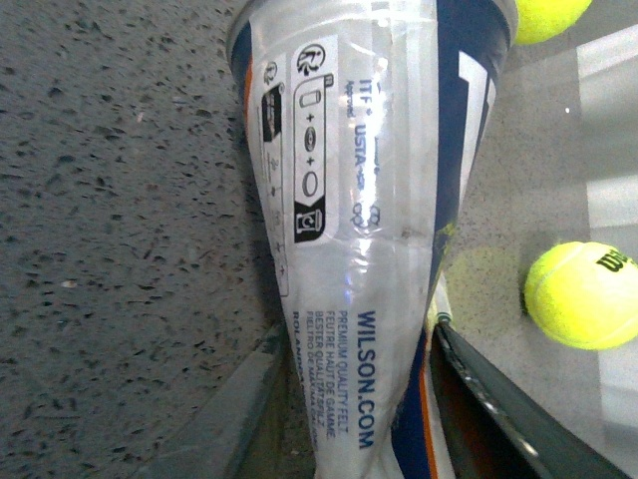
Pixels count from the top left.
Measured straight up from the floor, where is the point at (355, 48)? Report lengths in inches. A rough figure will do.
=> 2
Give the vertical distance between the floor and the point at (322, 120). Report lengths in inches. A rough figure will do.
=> 2
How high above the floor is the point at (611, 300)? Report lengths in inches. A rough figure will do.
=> 2
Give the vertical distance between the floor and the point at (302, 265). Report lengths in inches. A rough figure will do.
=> 2
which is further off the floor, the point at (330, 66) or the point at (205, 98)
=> point at (330, 66)
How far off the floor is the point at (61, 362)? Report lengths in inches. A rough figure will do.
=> 0
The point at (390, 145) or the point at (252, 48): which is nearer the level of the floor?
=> point at (252, 48)
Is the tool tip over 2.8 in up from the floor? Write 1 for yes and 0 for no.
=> 0
